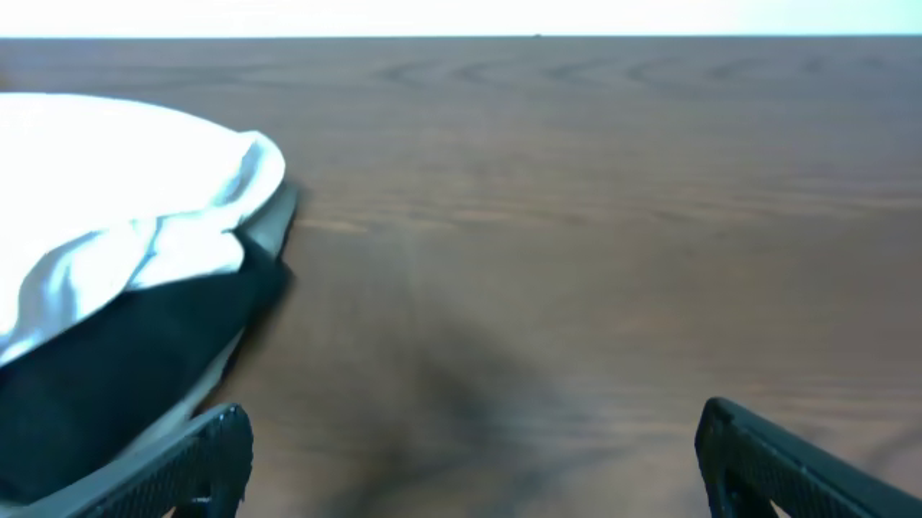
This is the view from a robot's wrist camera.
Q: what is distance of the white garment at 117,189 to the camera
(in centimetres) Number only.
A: 24.9
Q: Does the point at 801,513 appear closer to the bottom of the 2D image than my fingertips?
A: yes
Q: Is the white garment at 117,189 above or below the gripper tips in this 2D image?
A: above
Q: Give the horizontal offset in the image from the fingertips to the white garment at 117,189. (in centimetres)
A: left: 18.6
